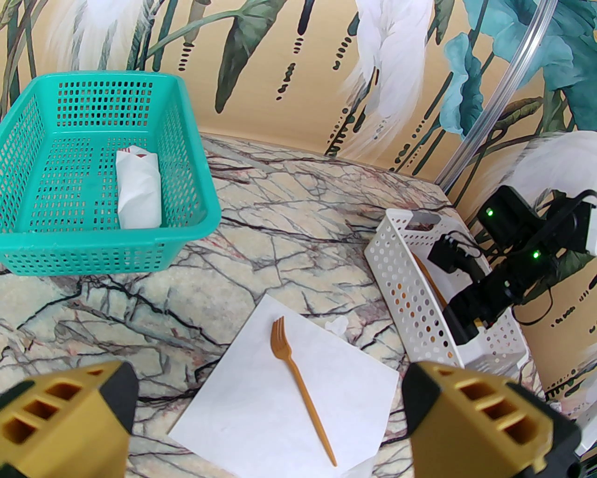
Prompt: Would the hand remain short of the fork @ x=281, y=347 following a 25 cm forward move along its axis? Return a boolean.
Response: False

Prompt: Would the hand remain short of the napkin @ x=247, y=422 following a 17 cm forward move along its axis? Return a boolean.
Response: False

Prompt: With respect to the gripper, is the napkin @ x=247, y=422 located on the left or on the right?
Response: Left for the napkin @ x=247, y=422.

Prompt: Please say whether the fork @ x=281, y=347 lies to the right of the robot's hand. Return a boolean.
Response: True

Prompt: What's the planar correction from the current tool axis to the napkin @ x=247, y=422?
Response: You'd move 1.3 cm left and 18.8 cm down.

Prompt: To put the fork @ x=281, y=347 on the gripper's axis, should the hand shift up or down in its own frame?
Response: It's down.

